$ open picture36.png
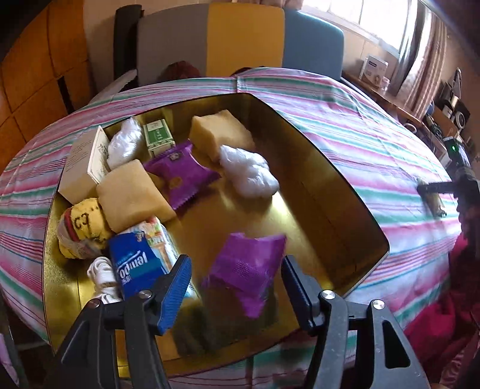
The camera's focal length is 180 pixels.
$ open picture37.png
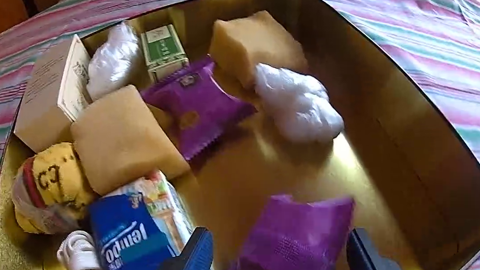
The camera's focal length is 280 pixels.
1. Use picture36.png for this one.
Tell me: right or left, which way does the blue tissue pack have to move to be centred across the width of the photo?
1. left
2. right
2. right
